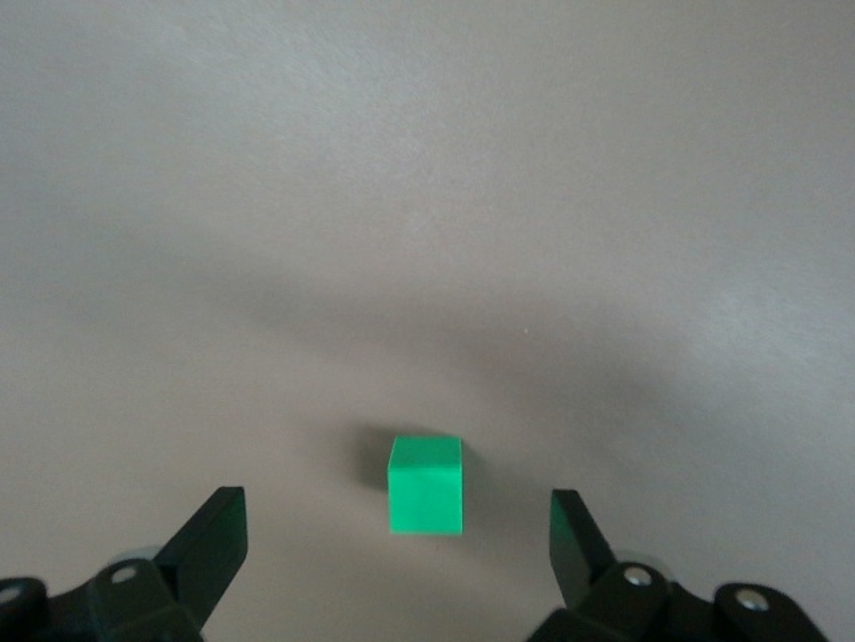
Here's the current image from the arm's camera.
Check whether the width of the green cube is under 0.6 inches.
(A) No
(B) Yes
(A) No
